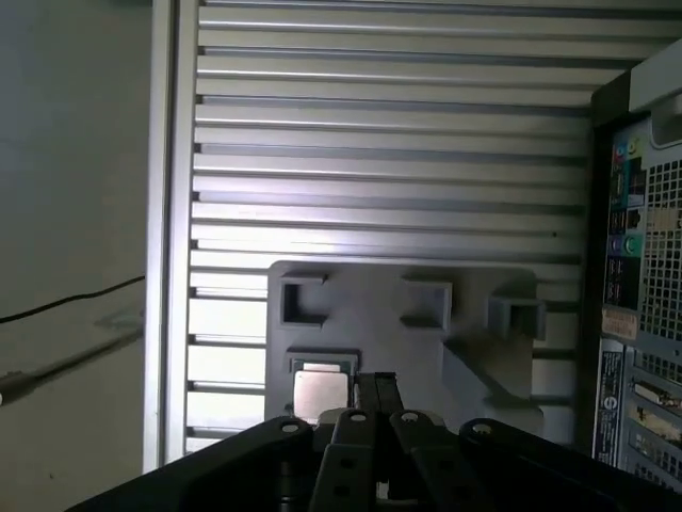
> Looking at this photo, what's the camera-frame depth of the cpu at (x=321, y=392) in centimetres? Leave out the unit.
33.0
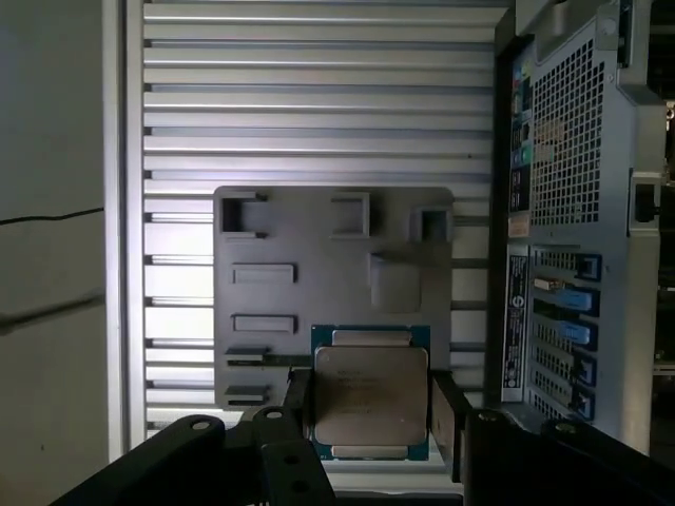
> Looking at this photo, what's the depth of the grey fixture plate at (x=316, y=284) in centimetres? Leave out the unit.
38.2
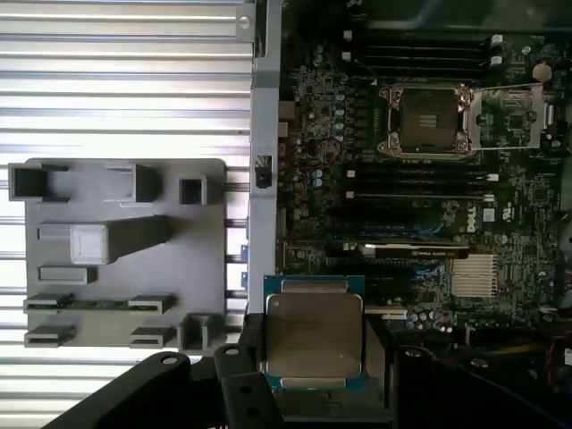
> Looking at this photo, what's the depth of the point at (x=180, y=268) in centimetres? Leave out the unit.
38.5
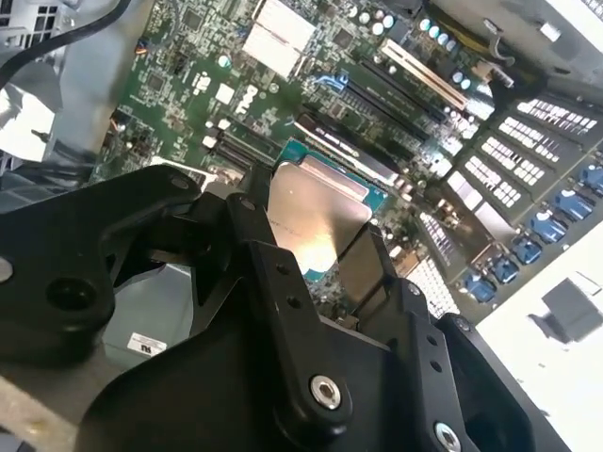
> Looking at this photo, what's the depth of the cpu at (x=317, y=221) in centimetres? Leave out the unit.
14.7
